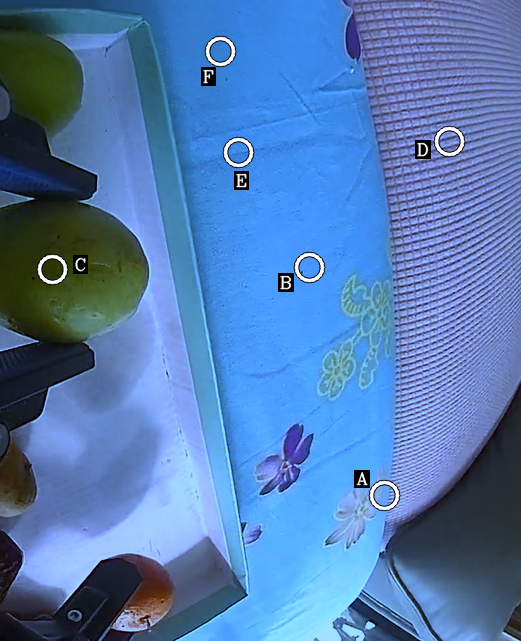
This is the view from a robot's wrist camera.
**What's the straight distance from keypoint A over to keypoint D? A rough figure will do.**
about 302 millimeters

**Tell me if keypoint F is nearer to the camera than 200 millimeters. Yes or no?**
yes

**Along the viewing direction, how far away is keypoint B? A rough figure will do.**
about 229 millimeters

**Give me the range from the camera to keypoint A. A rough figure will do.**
about 381 millimeters

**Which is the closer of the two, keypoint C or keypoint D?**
keypoint C

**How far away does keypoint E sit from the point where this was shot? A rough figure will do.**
about 183 millimeters

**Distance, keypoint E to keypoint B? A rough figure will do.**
about 73 millimeters

